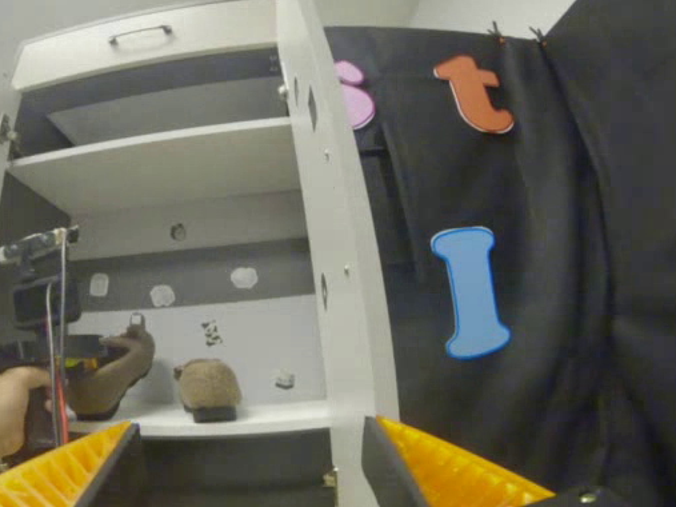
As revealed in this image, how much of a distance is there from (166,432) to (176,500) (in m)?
0.267

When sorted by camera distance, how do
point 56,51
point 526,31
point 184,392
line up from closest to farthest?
point 184,392 → point 56,51 → point 526,31

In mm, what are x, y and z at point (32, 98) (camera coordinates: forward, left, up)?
(575, 533, 326)

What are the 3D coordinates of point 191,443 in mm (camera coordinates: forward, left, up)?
(670, 249, -395)

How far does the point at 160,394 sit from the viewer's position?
698 mm

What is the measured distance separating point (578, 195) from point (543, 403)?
1.876 feet

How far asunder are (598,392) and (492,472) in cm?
106.0

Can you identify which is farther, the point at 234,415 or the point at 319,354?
the point at 319,354

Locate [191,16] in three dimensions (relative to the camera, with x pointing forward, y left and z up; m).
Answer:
(0.628, 0.241, 0.490)

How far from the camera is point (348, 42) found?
103.4cm

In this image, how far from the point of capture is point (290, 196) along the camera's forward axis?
0.837m

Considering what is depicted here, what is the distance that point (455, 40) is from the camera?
1.083 m

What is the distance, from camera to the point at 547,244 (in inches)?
37.01

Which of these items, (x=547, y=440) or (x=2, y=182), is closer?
(x=2, y=182)

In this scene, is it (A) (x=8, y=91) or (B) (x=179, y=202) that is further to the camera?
(B) (x=179, y=202)

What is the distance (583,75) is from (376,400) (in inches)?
46.55

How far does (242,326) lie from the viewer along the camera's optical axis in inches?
29.71

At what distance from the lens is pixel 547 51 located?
107.5 cm

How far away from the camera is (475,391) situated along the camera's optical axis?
0.862m

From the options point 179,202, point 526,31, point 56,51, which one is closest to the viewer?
point 56,51

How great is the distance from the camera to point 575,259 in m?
0.932

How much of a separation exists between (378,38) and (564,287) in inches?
34.46

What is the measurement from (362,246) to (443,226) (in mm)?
705
